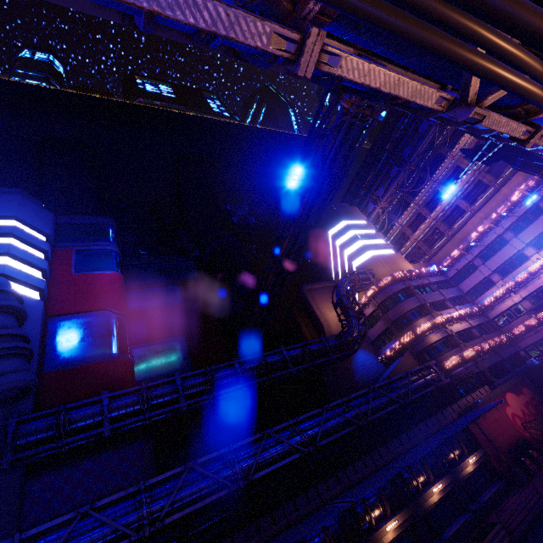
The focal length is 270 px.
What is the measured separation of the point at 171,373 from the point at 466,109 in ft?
113

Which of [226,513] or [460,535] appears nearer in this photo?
[226,513]

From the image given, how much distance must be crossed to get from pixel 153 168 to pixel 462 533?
72.8 meters

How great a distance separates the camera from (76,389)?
68.9 feet

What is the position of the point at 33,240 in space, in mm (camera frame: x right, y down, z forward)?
(-23393, -3044, 26688)

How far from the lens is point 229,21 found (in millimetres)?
2096

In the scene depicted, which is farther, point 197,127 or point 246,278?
point 197,127

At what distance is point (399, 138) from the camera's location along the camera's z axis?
165 feet

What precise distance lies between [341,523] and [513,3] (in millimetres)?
23732

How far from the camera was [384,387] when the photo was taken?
80.7ft

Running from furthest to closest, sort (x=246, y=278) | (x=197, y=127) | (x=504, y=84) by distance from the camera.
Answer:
(x=197, y=127) → (x=246, y=278) → (x=504, y=84)

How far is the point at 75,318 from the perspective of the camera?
24922mm

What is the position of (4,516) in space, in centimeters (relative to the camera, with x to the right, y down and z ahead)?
(-1463, 1342, 1488)

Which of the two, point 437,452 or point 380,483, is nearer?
point 380,483

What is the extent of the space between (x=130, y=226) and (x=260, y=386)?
161ft

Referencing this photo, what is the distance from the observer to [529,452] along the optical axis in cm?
2369

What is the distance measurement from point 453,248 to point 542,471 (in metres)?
29.0

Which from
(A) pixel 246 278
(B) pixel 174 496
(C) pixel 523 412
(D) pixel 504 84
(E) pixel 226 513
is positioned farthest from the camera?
(A) pixel 246 278

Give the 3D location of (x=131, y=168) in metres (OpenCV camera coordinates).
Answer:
(-31.20, -23.04, 60.69)

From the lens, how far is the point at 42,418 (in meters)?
18.0

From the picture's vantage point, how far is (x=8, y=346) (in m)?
15.6

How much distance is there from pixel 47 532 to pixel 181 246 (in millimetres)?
37539

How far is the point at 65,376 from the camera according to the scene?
21391 mm
